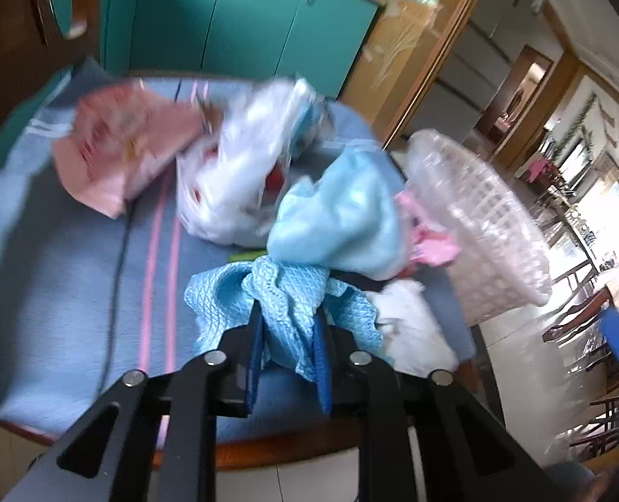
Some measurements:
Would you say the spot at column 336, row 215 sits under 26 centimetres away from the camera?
Yes.

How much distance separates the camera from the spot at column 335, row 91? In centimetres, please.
145.2

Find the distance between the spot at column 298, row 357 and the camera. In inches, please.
4.1

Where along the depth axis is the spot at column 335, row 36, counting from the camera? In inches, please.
44.4

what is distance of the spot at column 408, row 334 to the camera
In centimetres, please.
12.5

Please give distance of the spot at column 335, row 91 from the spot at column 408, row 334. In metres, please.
1.677

